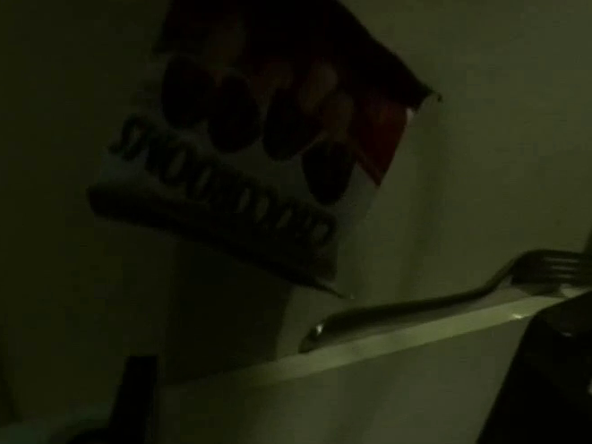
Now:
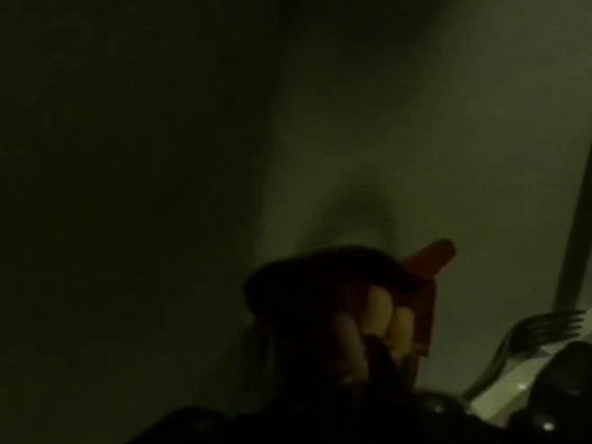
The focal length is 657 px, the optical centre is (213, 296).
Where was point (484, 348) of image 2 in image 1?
[477, 262]
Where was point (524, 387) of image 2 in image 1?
[520, 317]
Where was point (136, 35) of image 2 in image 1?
out of view
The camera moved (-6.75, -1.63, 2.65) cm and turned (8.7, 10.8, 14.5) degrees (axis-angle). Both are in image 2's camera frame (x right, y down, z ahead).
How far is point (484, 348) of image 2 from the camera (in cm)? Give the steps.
In image 1: (477, 262)
Lens distortion: small
With the camera's turn undone = (477, 262) rotated by (-8.7, -10.8, -14.5) degrees = (339, 314)
Disparity in x = 339 − 484 = -145 px
Pixels from centre = 339 − 213 = 126 px
Depth = (focal length × move right − pixels from centre × move ahead) ÷ disparity = (657 × (-6.75) − 126 × 2.65) ÷ (-145) = (-4434.75 − 333.9) ÷ (-145) = -4768.65 ÷ (-145) = 32.9 cm
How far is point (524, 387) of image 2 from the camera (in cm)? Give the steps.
In image 1: (520, 317)
Lens distortion: small
With the camera's turn undone = (520, 317) rotated by (-8.7, -10.8, -14.5) degrees = (391, 354)
Disparity in x = 391 − 524 = -133 px
Pixels from centre = 391 − 213 = 178 px
Depth = (focal length × move right − pixels from centre × move ahead) ÷ disparity = (657 × (-6.75) − 178 × 2.65) ÷ (-133) = (-4434.75 − 471.7) ÷ (-133) = -4906.45 ÷ (-133) = 36.9 cm
